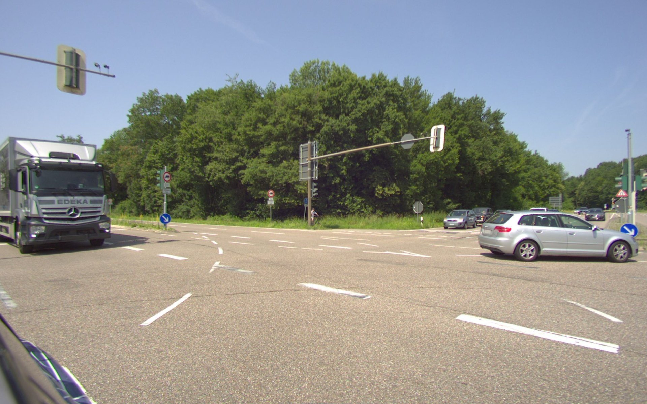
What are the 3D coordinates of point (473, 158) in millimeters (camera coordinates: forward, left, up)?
(44528, -20524, 5509)

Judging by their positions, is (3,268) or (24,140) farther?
(24,140)

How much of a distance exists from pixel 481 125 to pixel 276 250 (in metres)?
45.5

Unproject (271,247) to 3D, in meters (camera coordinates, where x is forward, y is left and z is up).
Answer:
(12.33, 1.71, -1.65)

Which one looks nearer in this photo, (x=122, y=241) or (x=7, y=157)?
(x=7, y=157)

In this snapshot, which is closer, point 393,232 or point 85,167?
point 85,167

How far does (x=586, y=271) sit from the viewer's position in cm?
787

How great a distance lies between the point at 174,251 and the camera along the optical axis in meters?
10.6

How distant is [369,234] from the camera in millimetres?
20803

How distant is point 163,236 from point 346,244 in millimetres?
8989

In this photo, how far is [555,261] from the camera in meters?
9.57

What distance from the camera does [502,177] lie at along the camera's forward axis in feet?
191

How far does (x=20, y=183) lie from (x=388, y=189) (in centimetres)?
2966

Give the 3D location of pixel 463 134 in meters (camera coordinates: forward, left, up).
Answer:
(43.03, -18.56, 8.23)

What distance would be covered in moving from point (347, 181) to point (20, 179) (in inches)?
1078

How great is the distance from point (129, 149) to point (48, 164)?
199 ft

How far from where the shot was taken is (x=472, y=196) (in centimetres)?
4973

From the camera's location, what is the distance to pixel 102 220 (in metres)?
12.3

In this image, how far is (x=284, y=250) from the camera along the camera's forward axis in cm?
1141

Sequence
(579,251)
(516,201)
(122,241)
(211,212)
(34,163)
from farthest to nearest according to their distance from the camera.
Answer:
(516,201)
(211,212)
(122,241)
(34,163)
(579,251)

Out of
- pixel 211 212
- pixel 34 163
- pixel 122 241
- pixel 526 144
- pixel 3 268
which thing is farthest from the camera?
pixel 526 144

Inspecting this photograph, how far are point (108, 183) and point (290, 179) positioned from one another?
21.4 m

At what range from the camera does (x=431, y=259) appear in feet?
31.8
